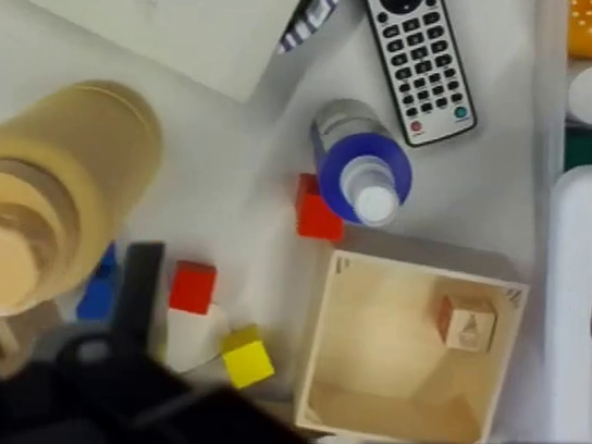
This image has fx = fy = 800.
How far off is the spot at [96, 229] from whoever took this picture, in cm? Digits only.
37.5
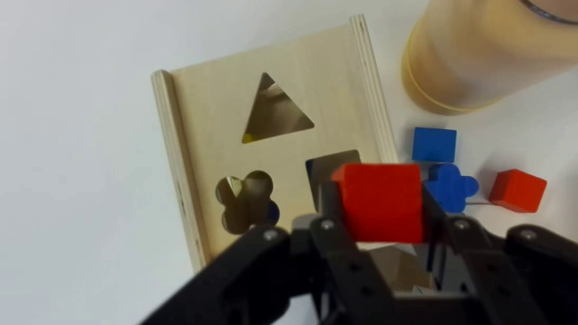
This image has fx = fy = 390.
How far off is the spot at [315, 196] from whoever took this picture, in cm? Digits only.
24.8
